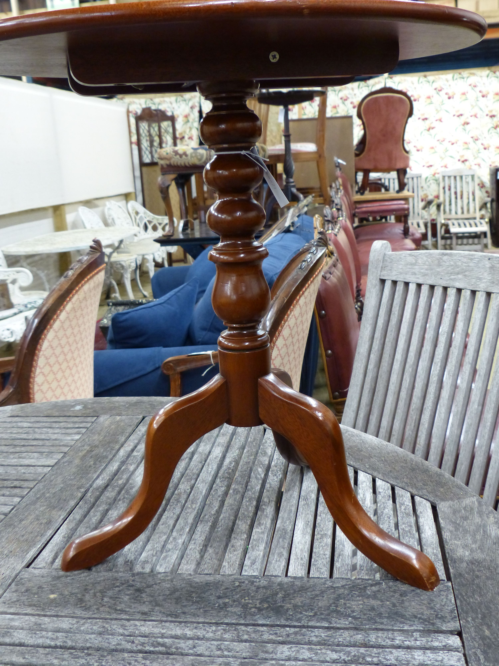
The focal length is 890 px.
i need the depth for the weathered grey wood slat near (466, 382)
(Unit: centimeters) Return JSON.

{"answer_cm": 147.6}

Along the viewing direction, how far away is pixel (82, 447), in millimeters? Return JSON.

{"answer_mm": 1440}

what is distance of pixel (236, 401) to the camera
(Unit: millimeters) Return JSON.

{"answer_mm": 1265}

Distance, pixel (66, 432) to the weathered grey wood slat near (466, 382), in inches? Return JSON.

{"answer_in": 26.5}

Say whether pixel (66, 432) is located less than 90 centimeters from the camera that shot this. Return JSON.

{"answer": false}

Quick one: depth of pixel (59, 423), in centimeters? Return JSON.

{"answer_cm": 152.0}

